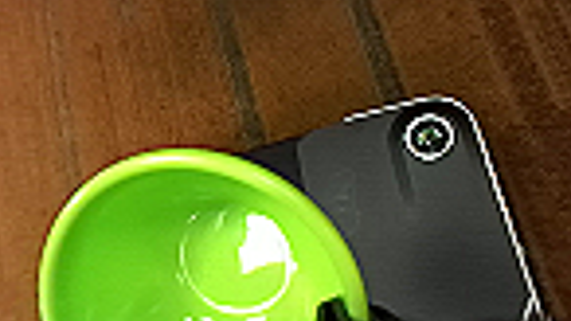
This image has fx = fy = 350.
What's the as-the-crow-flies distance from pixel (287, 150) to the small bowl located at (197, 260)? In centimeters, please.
38.3 centimeters
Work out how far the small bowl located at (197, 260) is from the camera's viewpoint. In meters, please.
0.185 meters
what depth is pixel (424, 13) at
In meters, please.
0.711 meters
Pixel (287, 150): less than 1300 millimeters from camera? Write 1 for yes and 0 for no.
1
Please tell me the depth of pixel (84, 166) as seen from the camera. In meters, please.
1.094 meters
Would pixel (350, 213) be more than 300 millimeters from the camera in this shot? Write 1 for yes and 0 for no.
1
